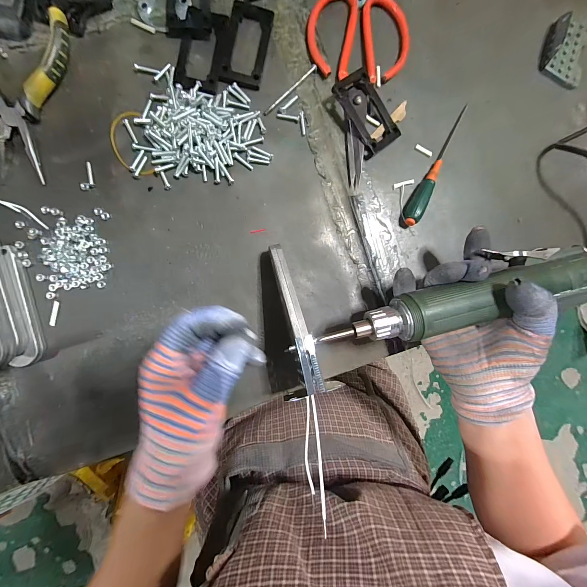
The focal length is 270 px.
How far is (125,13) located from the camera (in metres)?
0.267

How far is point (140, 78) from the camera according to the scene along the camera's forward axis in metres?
0.266

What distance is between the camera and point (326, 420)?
351 mm

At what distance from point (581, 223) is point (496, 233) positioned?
0.109m

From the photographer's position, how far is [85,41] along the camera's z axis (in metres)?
0.263

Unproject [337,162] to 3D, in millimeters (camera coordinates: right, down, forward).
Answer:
(46, -136, 285)

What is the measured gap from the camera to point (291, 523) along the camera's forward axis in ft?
0.722

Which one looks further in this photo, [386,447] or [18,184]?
[386,447]

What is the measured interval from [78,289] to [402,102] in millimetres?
377

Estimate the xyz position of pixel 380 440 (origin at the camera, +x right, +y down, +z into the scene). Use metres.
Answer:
(0.108, 0.182, 0.341)

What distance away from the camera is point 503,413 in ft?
0.750

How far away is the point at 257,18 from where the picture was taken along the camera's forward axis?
278 mm

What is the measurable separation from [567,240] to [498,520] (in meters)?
0.306

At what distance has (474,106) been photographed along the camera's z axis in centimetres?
30.2

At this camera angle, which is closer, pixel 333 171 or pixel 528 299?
pixel 528 299

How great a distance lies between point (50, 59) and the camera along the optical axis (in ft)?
0.803

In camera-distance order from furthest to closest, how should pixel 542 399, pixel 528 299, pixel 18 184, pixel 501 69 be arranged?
pixel 542 399 > pixel 501 69 > pixel 18 184 > pixel 528 299

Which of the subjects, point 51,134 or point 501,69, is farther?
point 501,69

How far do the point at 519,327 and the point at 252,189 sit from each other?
266mm

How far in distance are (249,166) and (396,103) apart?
0.567 feet

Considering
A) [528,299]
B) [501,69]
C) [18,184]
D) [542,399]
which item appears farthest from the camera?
[542,399]

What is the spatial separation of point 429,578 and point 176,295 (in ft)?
0.915

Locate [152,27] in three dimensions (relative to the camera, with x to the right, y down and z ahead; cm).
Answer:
(-13.8, -26.1, 26.9)
